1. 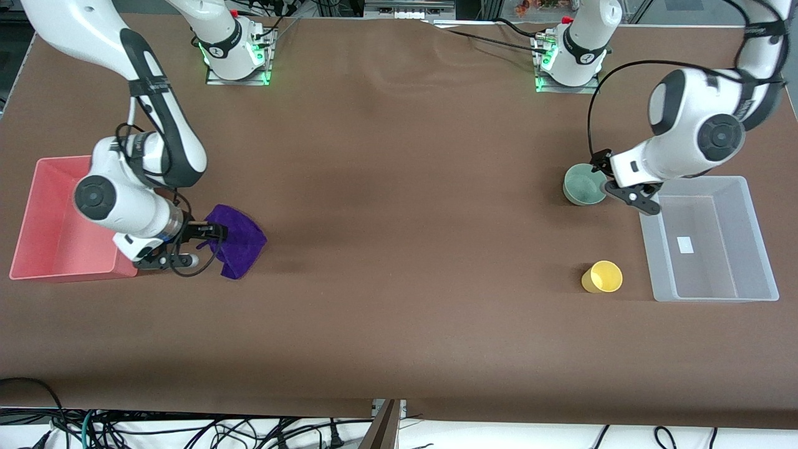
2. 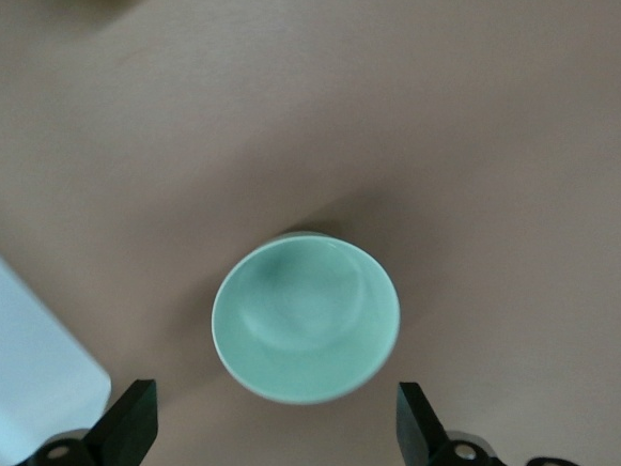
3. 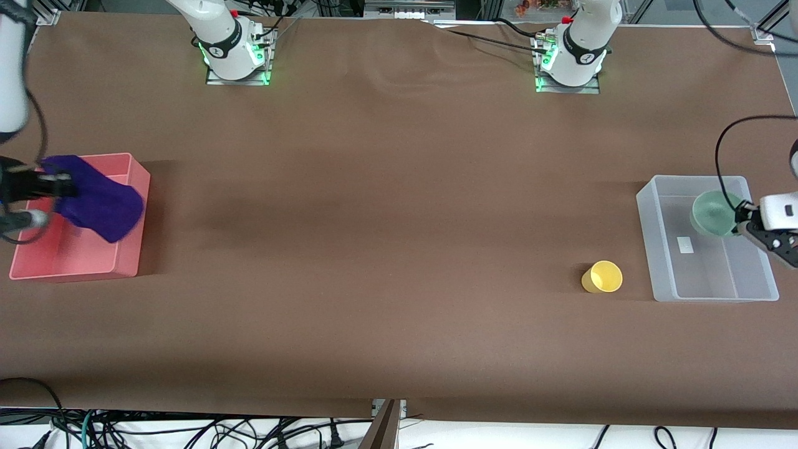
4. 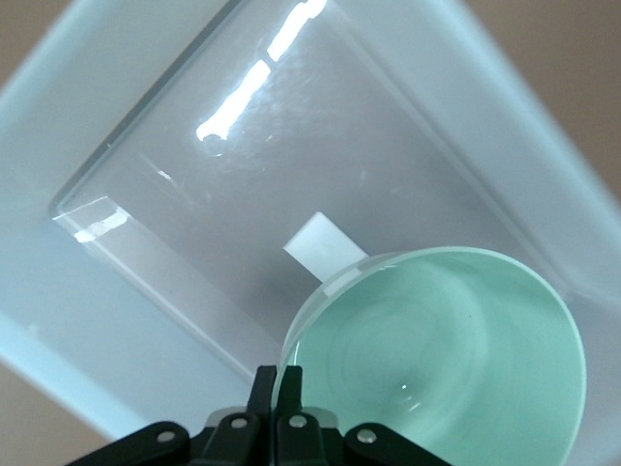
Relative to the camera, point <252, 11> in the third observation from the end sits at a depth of 24.0 centimeters.
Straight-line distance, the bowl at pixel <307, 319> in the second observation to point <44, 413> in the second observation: 19.6 centimeters.
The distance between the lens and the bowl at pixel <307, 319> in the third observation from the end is 30.8 centimeters.
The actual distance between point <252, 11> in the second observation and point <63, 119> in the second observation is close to 13.1 centimeters.
